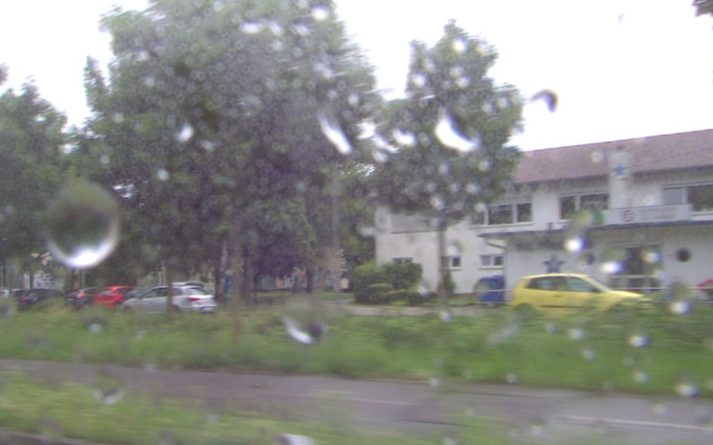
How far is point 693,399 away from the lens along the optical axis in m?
7.76

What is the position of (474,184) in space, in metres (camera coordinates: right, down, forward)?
(2.75, -0.83, 16.68)

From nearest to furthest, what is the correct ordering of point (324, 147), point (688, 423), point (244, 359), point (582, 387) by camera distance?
point (688, 423), point (582, 387), point (244, 359), point (324, 147)

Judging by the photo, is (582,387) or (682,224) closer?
(582,387)

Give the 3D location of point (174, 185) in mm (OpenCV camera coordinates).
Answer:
(-5610, -1116, 20774)

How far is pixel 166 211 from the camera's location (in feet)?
68.1

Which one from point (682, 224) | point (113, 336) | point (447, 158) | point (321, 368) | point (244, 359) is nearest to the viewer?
point (321, 368)

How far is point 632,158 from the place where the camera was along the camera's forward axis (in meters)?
34.2

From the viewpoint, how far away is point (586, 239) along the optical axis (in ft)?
94.7

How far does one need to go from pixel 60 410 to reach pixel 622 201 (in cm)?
3143

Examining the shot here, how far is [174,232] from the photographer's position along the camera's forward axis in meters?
22.7

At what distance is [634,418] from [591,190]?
1287 inches

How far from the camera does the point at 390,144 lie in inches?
791

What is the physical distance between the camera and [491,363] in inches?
387

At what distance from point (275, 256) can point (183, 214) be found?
21.0m

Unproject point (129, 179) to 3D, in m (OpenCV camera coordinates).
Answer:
(-7.68, -1.40, 22.75)

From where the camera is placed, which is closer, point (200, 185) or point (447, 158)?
point (447, 158)

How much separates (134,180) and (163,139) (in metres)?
14.0

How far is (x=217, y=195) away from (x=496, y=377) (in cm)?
1436

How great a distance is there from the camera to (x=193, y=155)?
13.3 m

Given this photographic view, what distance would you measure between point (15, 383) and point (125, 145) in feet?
48.6

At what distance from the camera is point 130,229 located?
2196cm

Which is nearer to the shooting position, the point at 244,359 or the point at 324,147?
the point at 244,359
